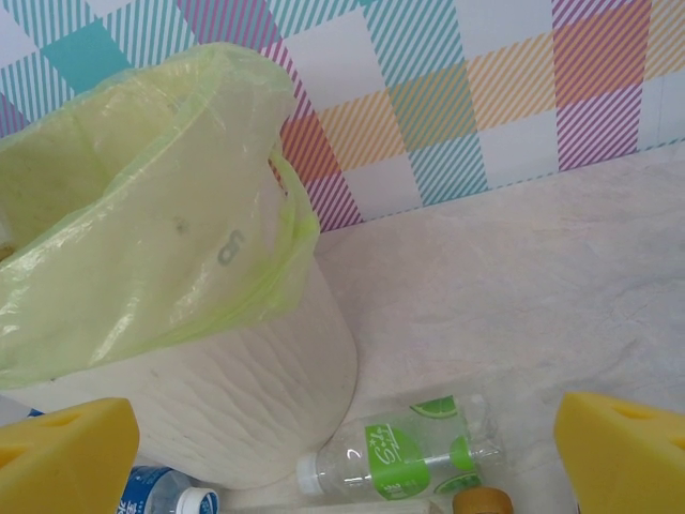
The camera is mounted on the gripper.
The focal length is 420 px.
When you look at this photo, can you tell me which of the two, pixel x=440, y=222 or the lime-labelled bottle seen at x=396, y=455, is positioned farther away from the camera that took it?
Pixel x=440, y=222

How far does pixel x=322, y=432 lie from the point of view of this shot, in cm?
38.0 cm

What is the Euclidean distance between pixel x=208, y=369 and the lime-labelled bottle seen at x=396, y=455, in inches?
5.9 in

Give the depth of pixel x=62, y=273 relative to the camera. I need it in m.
0.180 m

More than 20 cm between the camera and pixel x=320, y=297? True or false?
True

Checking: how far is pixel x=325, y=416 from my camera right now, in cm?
37.5 cm

